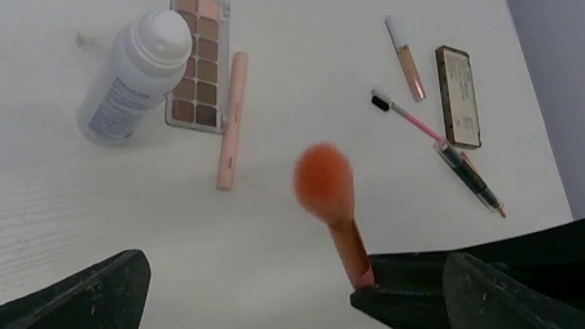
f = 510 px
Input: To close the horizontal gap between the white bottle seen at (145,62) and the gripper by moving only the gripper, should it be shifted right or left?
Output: left
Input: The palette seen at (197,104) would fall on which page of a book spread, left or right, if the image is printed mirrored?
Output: right
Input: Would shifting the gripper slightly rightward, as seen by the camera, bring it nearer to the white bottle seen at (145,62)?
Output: no
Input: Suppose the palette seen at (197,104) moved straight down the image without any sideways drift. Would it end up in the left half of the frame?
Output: yes
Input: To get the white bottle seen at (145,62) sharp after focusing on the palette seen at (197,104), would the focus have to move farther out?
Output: no
